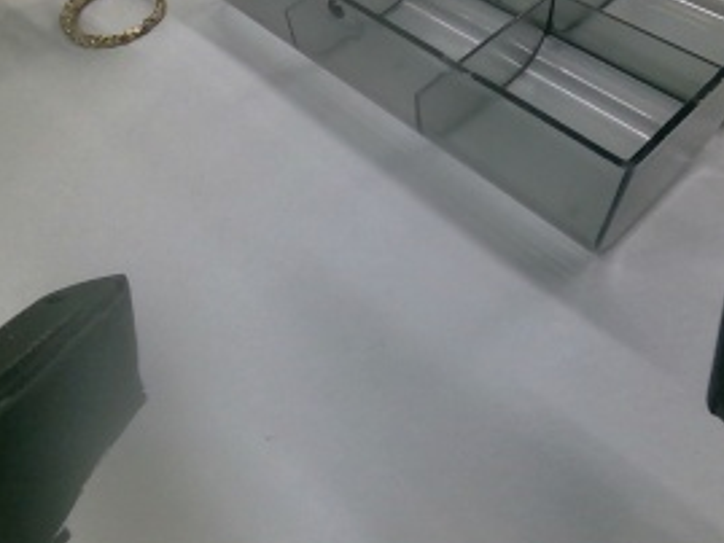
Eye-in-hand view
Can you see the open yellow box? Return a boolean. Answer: False
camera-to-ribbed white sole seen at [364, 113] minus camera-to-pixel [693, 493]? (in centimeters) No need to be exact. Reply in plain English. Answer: I don't see the ribbed white sole anywhere in the frame.
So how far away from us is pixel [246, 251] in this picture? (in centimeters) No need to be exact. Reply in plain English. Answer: In this image, the depth of pixel [246, 251] is roughly 17 cm.
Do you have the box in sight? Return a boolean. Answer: True
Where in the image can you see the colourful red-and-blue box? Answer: I'd need a view that shows the colourful red-and-blue box, and this one doesn't.
